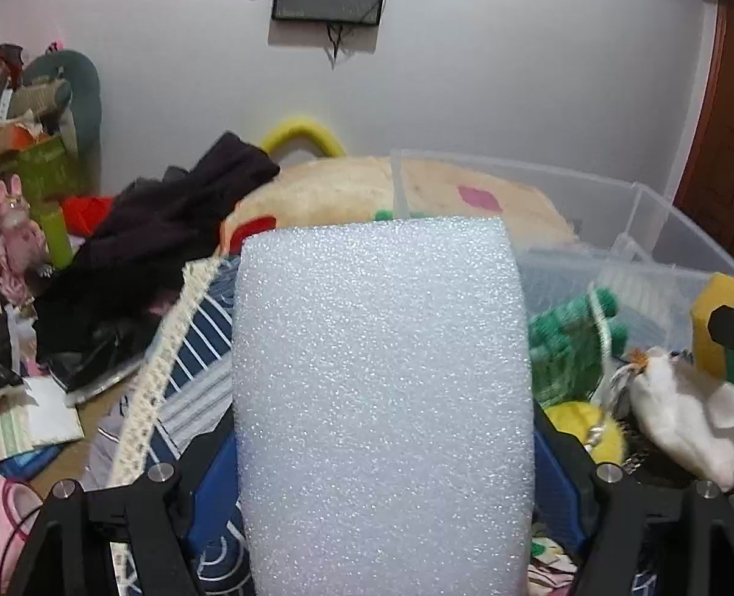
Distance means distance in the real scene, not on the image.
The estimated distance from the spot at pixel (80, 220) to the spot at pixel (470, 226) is 1011 mm.
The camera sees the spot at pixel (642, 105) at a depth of 1367 mm.
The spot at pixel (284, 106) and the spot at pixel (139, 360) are 1158 mm apart.
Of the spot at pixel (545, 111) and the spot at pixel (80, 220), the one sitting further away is the spot at pixel (545, 111).
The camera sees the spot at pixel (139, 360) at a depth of 505 mm.
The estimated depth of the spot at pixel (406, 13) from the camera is 1122 mm.
